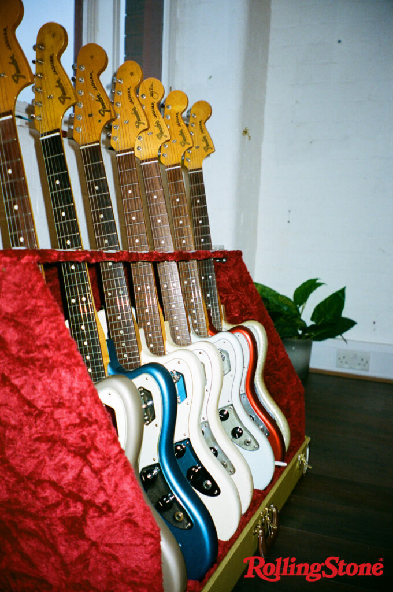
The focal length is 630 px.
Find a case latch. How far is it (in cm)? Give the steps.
Location: (267, 529)
Edges: (263, 558), (271, 503)
Size in pixels = sqrt((271 - 263)^2 + (558 - 503)^2) = 56 px
True size: about 11.4 cm
Depth = focal length * true size / size in pixels = 630 * 11.4 / 56 = 128.2 cm
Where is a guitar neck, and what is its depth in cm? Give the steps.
Location: (72, 270)
Edges: (49, 133), (95, 381)
Size in pixels = sqrt((95 - 49)^2 + (381 - 133)^2) = 252 px
True size: about 45.4 cm
Depth = focal length * true size / size in pixels = 630 * 45.4 / 252 = 113.5 cm
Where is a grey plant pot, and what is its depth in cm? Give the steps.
Location: (299, 354)
Edges: (295, 339), (304, 378)
Size in pixels = sqrt((304 - 295)^2 + (378 - 339)^2) = 40 px
True size: about 15.8 cm
Depth = focal length * true size / size in pixels = 630 * 15.8 / 40 = 248.8 cm
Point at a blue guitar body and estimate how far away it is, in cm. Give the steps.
Location: (169, 469)
Edges: (110, 339), (202, 577)
Size in pixels = sqrt((202 - 110)^2 + (577 - 339)^2) = 255 px
True size: about 44.0 cm
Depth = focal length * true size / size in pixels = 630 * 44.0 / 255 = 108.7 cm
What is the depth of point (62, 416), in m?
0.95
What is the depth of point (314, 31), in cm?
264.9
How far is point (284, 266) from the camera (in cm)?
281.3
